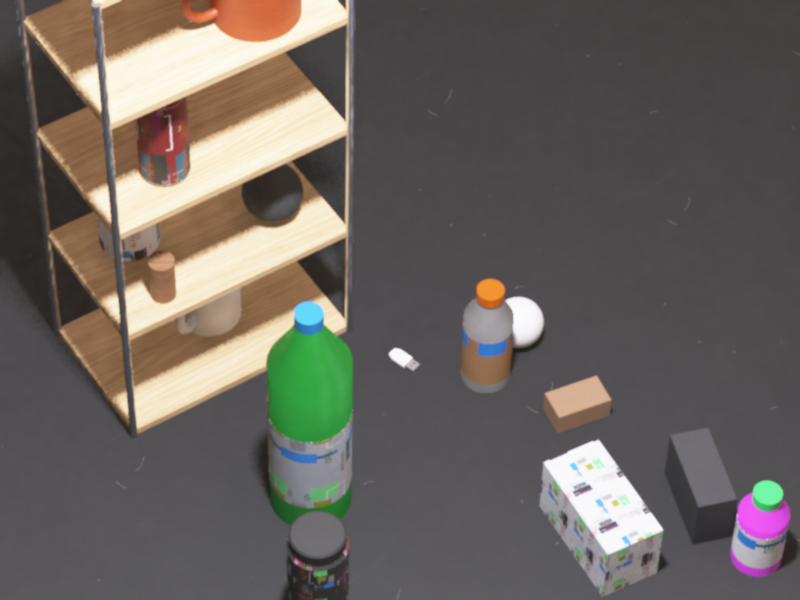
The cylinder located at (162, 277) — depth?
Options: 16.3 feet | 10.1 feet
10.1 feet
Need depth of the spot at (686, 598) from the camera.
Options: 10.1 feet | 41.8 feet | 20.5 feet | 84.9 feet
10.1 feet
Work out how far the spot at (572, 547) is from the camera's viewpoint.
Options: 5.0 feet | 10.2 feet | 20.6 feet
10.2 feet
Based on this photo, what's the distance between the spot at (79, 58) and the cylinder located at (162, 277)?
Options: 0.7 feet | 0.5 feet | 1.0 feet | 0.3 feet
1.0 feet
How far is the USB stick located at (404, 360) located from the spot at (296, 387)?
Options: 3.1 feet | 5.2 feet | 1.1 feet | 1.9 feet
1.1 feet
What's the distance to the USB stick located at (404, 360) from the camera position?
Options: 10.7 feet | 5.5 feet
10.7 feet
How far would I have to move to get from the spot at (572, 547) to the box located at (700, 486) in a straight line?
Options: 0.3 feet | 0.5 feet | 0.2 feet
0.5 feet
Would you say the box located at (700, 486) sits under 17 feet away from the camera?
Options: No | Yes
Yes
